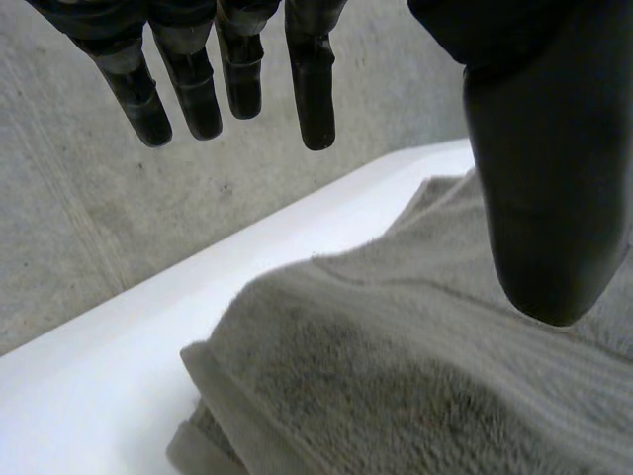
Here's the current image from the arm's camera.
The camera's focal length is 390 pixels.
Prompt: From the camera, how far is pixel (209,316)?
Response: 0.404 metres

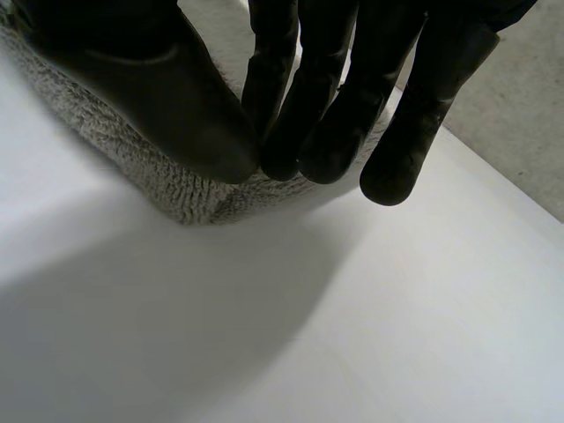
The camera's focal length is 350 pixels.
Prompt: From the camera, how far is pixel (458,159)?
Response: 0.484 metres

